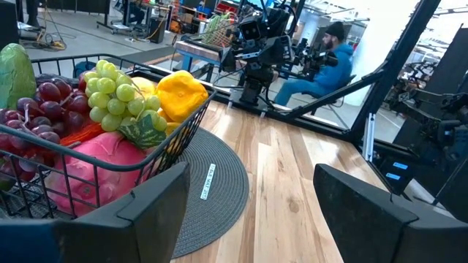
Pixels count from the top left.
Can you see if the small white label is left of the fingertips? (Y/N)
Answer:
Y
Tell me the distance from the camera to the pink dragon fruit. Give it in inches.
Answer:
9.6 inches
The pink dragon fruit: left or right of the hand?
Answer:
Left
How far back from the lens is the small white label? Give it in inches.
Answer:
15.6 inches
Up or down, and how much, to bring the fingers in line with the small white label in the wrist camera picture? Give it in inches.
Answer:
Down: 6.0 inches
